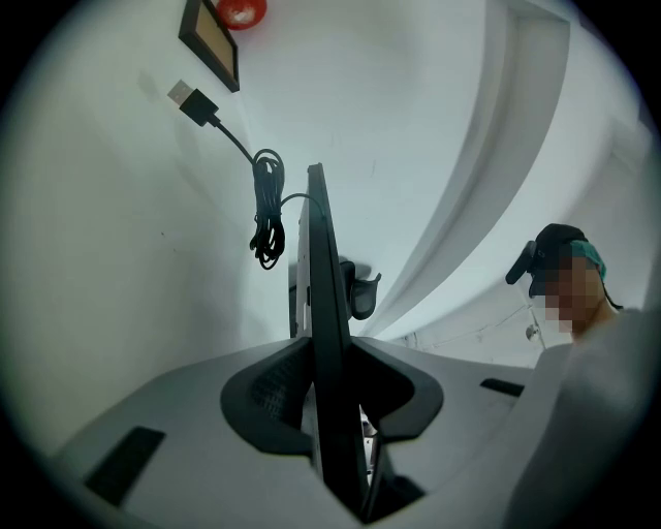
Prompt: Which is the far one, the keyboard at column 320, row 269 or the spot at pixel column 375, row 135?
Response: The spot at pixel column 375, row 135

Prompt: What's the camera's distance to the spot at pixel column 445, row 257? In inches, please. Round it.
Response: 30 inches

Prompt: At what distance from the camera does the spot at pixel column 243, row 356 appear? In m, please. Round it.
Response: 0.07 metres

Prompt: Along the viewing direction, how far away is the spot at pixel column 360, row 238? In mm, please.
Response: 599 millimetres

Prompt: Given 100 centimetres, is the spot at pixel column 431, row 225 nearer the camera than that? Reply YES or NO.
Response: YES

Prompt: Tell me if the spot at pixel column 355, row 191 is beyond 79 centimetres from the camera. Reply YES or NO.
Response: NO

